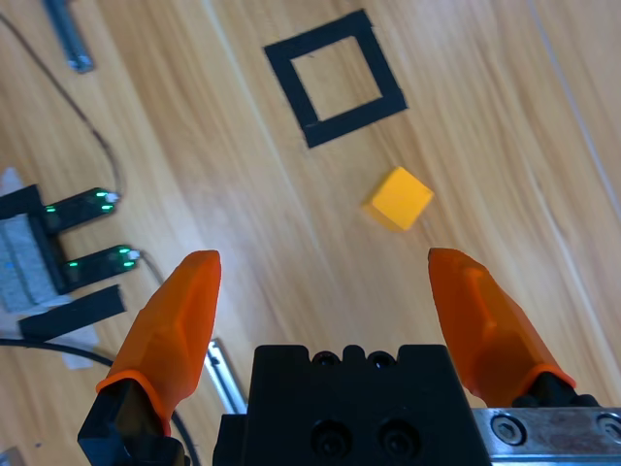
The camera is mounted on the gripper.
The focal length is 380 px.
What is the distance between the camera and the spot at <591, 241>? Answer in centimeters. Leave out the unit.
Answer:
36.5
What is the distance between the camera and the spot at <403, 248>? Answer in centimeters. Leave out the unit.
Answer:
35.0
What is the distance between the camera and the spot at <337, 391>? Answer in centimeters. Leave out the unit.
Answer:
7.2
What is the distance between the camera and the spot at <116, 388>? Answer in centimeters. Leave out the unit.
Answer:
8.3
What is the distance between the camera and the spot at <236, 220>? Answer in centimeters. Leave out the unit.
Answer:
33.7
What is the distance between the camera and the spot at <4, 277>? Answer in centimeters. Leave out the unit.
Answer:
30.2
